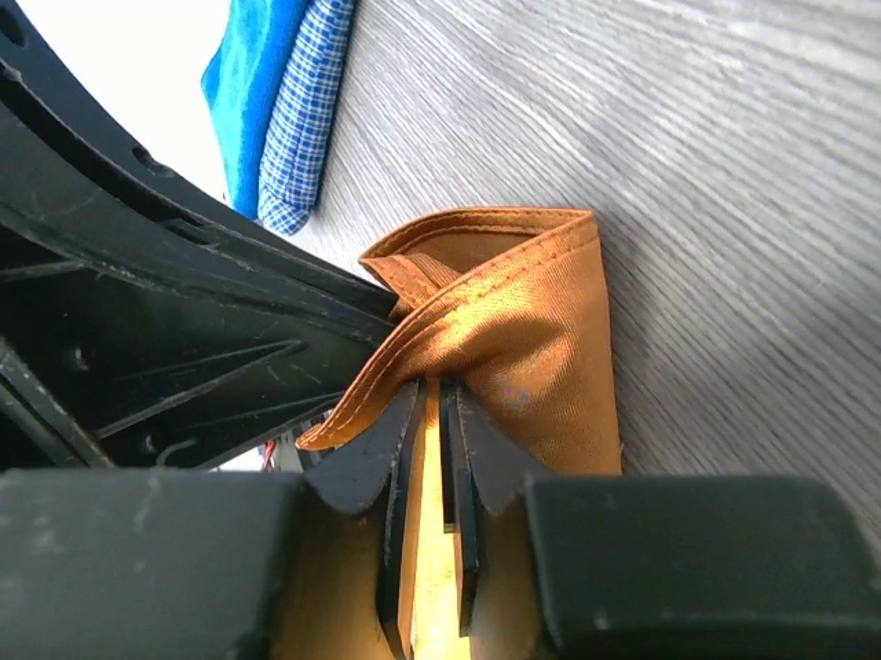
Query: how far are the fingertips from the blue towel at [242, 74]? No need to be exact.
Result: roughly 264 mm
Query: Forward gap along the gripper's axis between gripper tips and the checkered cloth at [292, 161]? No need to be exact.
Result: roughly 183 mm
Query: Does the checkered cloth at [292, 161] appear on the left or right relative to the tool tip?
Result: left
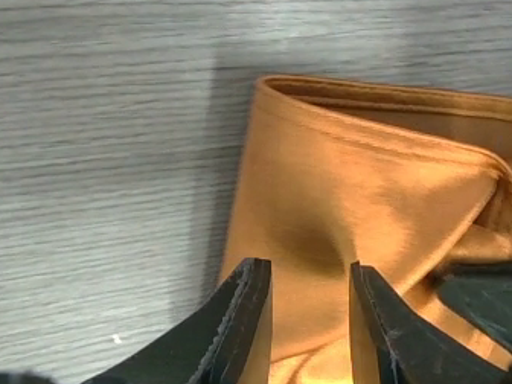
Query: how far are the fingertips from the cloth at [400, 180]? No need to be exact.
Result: roughly 41 mm
